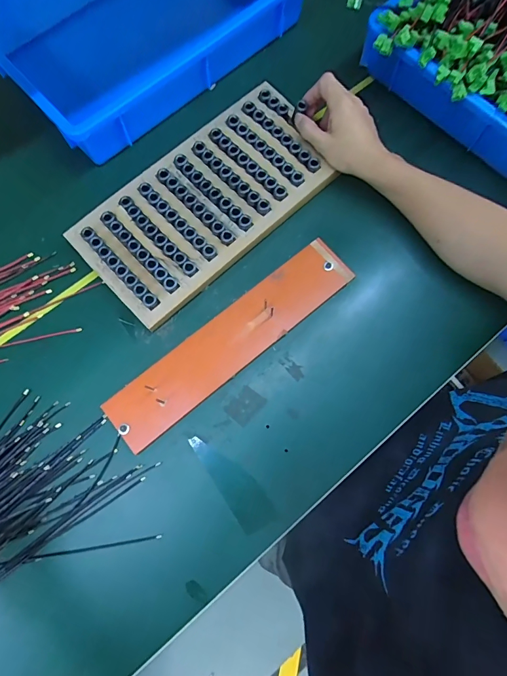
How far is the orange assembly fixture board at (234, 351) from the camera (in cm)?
45.9
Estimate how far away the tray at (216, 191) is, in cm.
47.1
